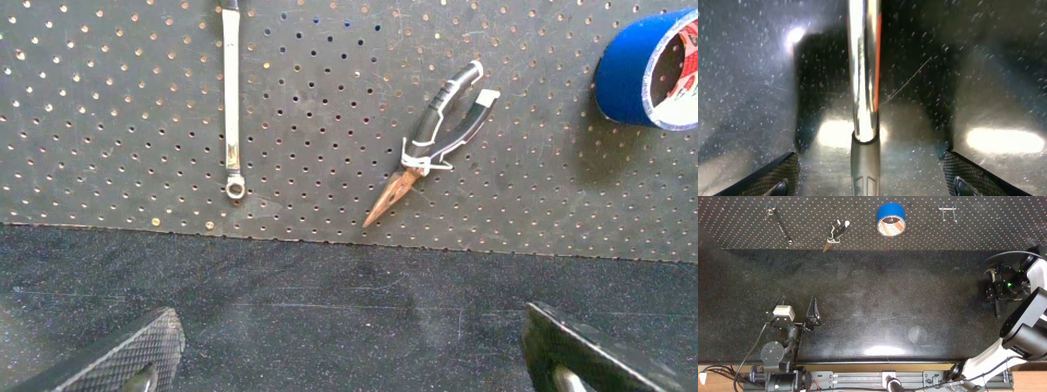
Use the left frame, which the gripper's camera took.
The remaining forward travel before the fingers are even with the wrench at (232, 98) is 9.5 in.
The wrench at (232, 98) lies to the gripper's left.
